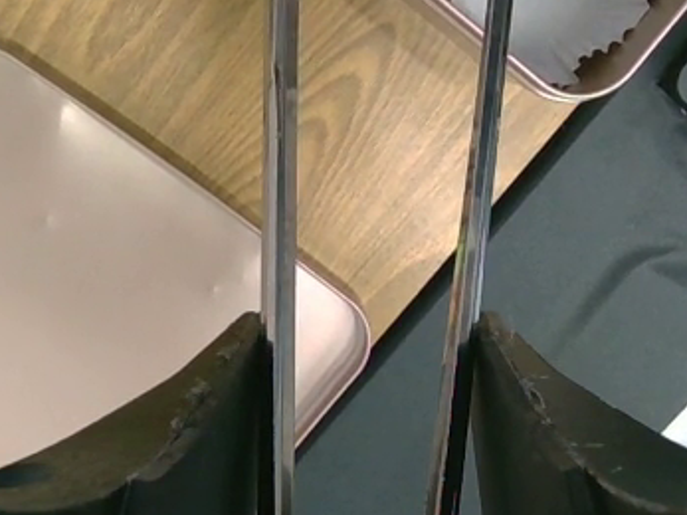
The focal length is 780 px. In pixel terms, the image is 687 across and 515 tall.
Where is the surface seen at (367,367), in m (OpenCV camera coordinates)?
(0.010, 0.044, 0.310)

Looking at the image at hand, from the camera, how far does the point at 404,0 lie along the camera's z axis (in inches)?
10.43

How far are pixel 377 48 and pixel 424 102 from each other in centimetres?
2.6

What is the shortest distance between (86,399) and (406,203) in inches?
5.79

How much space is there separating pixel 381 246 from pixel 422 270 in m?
0.019

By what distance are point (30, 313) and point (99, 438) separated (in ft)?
0.737

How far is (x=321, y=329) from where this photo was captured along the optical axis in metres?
0.303

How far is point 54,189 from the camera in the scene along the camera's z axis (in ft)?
0.921

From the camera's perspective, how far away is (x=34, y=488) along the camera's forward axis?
0.070 m

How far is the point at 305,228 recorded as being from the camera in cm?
29.2

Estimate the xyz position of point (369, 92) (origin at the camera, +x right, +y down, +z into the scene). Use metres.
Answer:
(0.009, -0.059, 0.276)

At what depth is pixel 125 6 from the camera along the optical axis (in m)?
0.263

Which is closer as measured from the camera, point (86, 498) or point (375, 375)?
point (86, 498)

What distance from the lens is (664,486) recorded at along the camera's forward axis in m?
0.068

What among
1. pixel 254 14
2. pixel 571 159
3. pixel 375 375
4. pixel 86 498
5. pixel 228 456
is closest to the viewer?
pixel 86 498

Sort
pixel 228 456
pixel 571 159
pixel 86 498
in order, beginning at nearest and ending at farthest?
pixel 86 498
pixel 228 456
pixel 571 159

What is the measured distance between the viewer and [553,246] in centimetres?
29.7

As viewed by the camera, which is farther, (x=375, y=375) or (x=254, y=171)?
(x=375, y=375)

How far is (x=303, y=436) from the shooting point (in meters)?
0.315

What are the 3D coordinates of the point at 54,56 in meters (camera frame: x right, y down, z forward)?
(-0.099, -0.069, 0.267)

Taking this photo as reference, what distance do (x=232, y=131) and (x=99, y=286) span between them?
77 mm

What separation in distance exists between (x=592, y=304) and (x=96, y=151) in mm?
198

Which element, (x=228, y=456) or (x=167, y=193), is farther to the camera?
(x=167, y=193)
